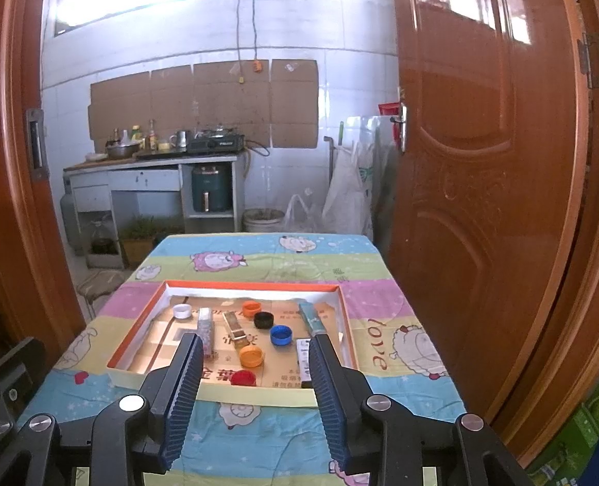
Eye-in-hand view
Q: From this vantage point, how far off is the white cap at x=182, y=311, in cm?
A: 45.6cm, roughly.
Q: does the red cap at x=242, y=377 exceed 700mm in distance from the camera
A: no
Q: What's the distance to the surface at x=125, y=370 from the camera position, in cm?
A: 34.2cm from the camera.
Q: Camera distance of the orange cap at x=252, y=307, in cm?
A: Estimated at 49.4cm.
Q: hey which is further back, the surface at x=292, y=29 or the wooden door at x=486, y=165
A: Farther: the surface at x=292, y=29
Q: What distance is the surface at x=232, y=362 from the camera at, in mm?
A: It's 380mm away.
